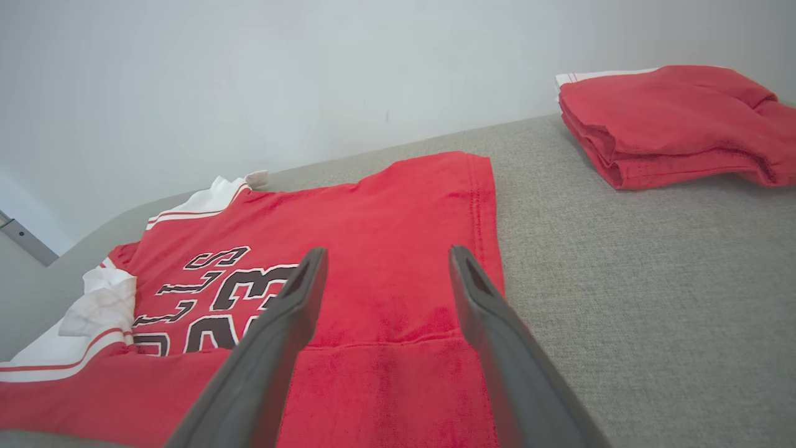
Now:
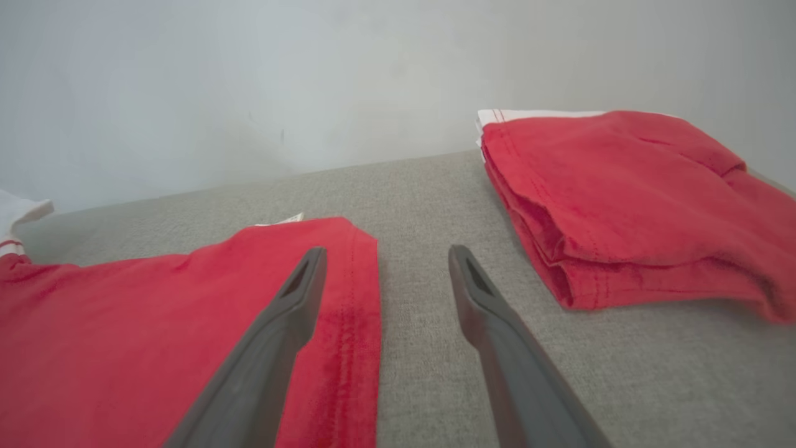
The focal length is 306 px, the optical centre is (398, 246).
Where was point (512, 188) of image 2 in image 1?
[582, 122]
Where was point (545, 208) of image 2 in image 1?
[604, 128]
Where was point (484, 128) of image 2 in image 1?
[561, 87]
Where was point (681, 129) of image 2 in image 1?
[722, 75]
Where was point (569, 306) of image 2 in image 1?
[621, 187]
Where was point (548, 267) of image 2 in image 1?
[607, 168]
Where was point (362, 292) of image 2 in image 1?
[481, 185]
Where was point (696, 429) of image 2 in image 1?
[701, 240]
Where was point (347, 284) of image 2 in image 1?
[472, 181]
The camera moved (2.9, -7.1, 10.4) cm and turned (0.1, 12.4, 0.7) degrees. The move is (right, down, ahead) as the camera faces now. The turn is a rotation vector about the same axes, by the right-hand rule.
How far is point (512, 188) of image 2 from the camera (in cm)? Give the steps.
In image 1: (582, 122)
Lens distortion: small
Corrected for the turn = (582, 122) rotated by (-0.1, -12.4, -0.7) degrees = (500, 133)
Parallax in y = 133 - 188 = -55 px
Pixels from centre = 133 - 246 = -113 px
Depth = (focal length * move down - pixels from centre * move ahead) / parallax = (306 * (-7.1) - (-113) * 10.4) / (-55) = (-2172.6 - (-1175.2)) / (-55) = -997.4 / (-55) = 18.1 cm
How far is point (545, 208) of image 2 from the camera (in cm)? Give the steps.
In image 1: (604, 128)
Lens distortion: small
Corrected for the turn = (604, 128) rotated by (-0.1, -12.4, -0.7) degrees = (518, 139)
Parallax in y = 139 - 208 = -69 px
Pixels from centre = 139 - 246 = -107 px
Depth = (focal length * move down - pixels from centre * move ahead) / parallax = (306 * (-7.1) - (-107) * 10.4) / (-69) = (-2172.6 - (-1112.8)) / (-69) = -1059.8 / (-69) = 15.4 cm
